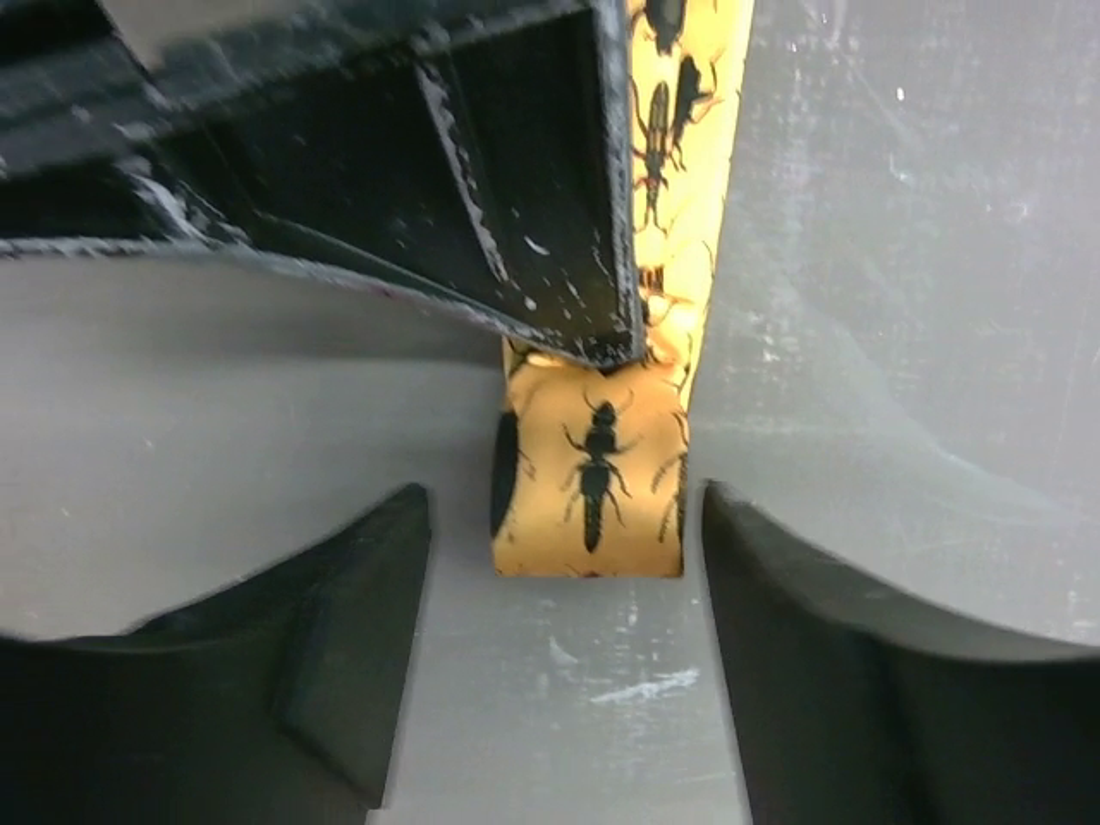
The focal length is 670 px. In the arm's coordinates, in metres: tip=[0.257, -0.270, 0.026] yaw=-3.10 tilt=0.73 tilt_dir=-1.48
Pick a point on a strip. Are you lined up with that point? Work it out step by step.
Strip: pixel (590, 463)
Spot straight below the gripper: (563, 499)
Offset right in the image ≈ 0.007 m
Offset up in the image ≈ 0.013 m
Image right, in the arm's axes = (cos(yaw), sin(yaw)) = (cos(-3.10), sin(-3.10)) = (-0.999, -0.042)
Image up, in the arm's axes = (-sin(yaw), cos(yaw)) = (0.042, -0.999)
Move = offset right × image right + offset up × image up = 0.007 × (-0.999, -0.042) + 0.013 × (0.042, -0.999) = (-0.006, -0.013) m
Goal = tip + move = (0.257, -0.270) + (-0.006, -0.013) = (0.251, -0.283) m
Length of the move = √((-0.006)² + (-0.013)²) = 0.014 m
Lined up (within 0.02 m)? 0.014 < 0.02, so yes
